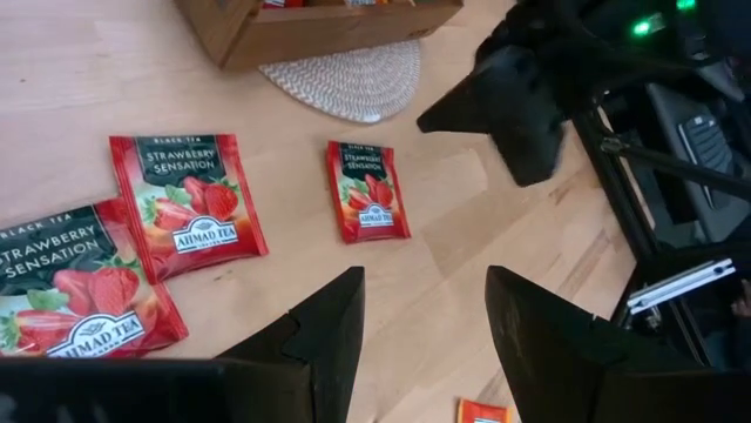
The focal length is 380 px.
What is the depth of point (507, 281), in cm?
9.1
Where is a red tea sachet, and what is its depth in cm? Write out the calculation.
Pixel: (181, 175)
Edge pixels: (170, 137), (207, 265)
Span in the image = sqrt((207 - 170)**2 + (265 - 137)**2) = 133 px
Physical span ~ 7.3 cm
Distance = focal length * physical span / span in the image = 380 * 7.3 / 133 = 20.9 cm
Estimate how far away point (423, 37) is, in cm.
38.1
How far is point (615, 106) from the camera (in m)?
0.85
